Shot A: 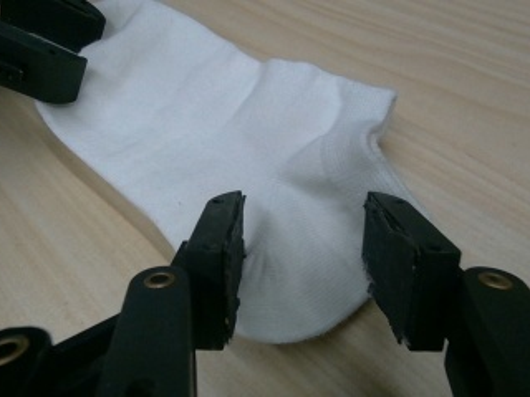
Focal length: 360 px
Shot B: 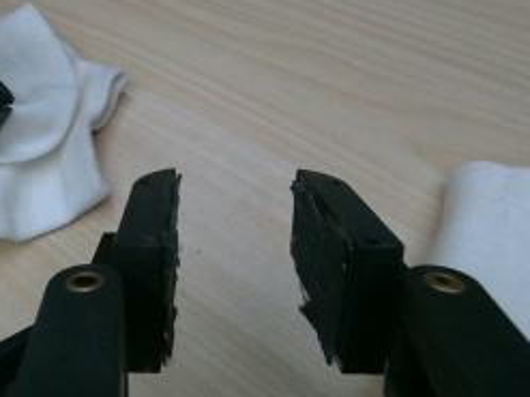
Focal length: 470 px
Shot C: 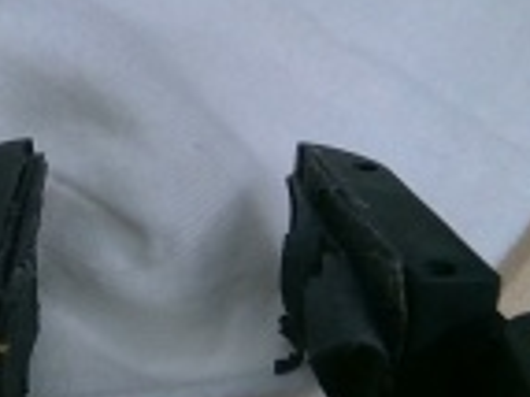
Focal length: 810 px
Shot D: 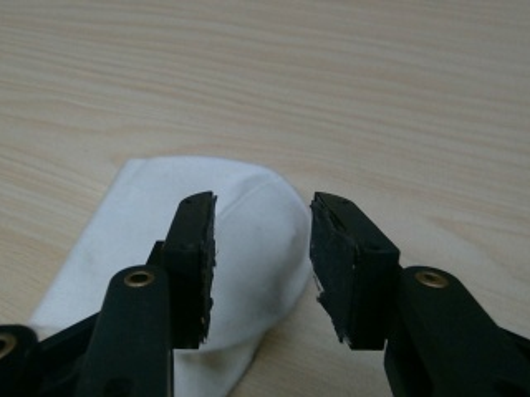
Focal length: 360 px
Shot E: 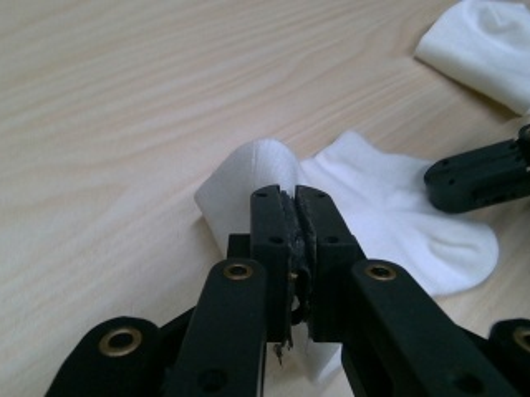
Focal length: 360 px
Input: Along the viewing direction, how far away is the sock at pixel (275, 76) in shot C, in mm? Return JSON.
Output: {"result_mm": 128}
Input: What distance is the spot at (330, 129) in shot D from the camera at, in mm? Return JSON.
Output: {"result_mm": 194}
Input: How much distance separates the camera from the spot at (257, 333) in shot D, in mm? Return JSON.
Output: {"result_mm": 138}
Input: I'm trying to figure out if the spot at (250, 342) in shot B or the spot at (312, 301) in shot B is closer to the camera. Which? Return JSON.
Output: {"result": "spot at (312, 301) in shot B"}
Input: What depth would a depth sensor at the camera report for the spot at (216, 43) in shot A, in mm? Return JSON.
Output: {"result_mm": 163}
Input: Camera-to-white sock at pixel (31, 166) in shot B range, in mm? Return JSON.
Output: {"result_mm": 159}
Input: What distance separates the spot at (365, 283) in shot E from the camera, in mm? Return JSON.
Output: {"result_mm": 64}
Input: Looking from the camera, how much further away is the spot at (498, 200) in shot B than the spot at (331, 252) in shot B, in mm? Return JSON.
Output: {"result_mm": 68}
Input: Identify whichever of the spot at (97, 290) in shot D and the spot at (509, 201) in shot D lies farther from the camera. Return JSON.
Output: {"result": "spot at (509, 201) in shot D"}
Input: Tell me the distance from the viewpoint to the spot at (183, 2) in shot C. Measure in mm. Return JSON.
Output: {"result_mm": 127}
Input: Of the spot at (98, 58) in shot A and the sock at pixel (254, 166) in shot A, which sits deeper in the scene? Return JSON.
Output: {"result": "spot at (98, 58) in shot A"}
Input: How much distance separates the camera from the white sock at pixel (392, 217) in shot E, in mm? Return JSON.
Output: {"result_mm": 175}
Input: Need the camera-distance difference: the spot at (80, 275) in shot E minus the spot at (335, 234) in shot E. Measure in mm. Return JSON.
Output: {"result_mm": 54}
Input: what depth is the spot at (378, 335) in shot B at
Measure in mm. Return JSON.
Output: {"result_mm": 79}
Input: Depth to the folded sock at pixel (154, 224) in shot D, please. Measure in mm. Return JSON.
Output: {"result_mm": 158}
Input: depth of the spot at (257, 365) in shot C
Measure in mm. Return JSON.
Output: {"result_mm": 98}
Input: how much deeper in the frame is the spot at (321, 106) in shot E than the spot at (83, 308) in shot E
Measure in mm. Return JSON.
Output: {"result_mm": 82}
